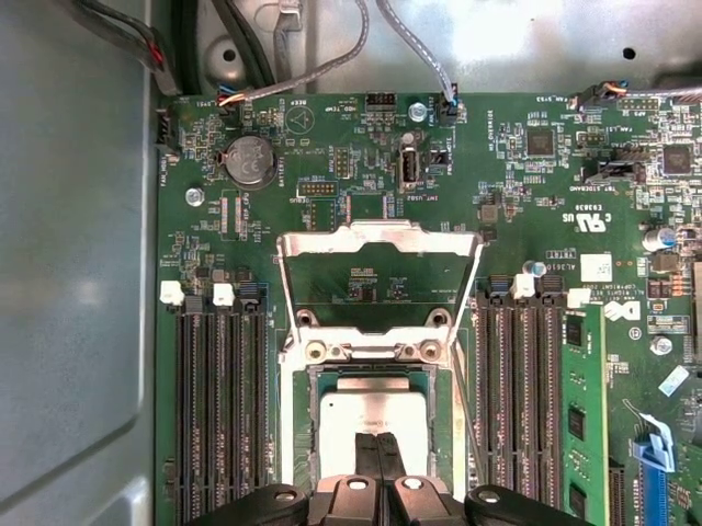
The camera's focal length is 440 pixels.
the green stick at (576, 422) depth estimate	0.16 m
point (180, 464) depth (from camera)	0.18 m
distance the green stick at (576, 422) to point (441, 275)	0.07 m
